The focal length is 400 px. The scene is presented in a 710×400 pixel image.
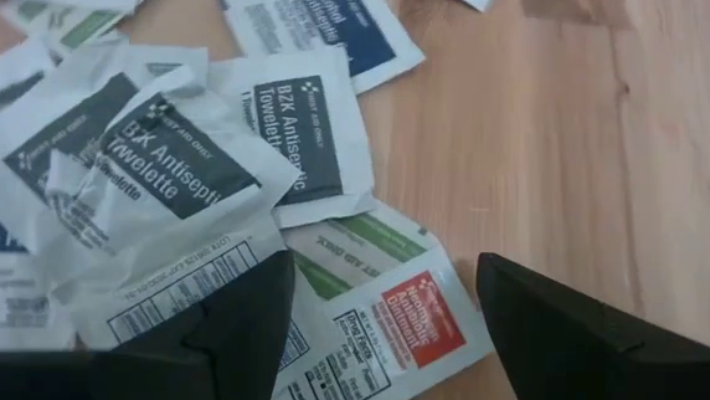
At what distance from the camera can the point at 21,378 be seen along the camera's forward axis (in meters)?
0.035

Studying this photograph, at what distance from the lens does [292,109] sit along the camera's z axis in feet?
0.376

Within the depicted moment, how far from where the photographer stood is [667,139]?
129 millimetres

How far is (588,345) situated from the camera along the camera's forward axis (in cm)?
6.5

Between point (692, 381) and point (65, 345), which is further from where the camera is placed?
point (65, 345)

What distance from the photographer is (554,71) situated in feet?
0.431

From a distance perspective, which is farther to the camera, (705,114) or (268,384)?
(705,114)

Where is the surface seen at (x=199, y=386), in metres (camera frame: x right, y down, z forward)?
(-0.021, 0.025, 0.054)

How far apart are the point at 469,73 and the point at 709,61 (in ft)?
0.279

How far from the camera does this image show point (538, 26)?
0.442ft

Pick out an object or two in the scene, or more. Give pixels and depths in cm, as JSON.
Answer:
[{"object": "red-marked packet", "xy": [384, 328], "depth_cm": 10.7}]

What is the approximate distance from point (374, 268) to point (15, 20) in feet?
0.421

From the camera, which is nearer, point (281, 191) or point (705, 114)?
point (281, 191)

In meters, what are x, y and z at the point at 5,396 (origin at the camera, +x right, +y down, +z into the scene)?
(-0.031, 0.018, 0.035)

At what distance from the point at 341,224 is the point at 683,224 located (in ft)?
0.341

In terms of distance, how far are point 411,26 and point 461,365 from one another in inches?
4.06

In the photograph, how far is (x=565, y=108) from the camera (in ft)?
0.421

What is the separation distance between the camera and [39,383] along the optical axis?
0.035m
